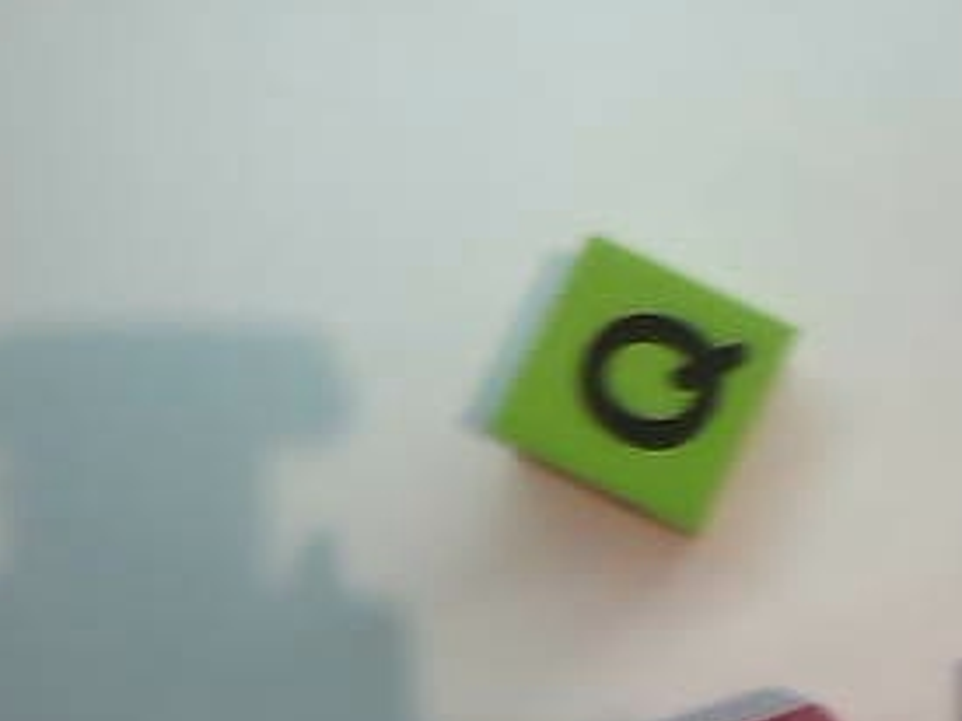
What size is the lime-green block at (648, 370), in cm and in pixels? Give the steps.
Actual size ≈ 5.0 cm
Endpoints: (591, 485), (693, 282)
Size in pixels = √((693 − 591)² + (485 − 282)²) = 227 px
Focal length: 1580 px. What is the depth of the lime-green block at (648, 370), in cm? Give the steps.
Depth = focal length × actual size ÷ size in pixels = 1580 × 5.0 ÷ 227 = 34.8 cm
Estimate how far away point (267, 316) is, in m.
0.404
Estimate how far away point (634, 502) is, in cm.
34.1
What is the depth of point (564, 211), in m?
0.405
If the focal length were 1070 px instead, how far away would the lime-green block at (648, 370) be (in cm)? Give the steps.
Depth = focal length × actual size ÷ size in pixels = 1070 × 5.0 ÷ 227 = 23.6 cm
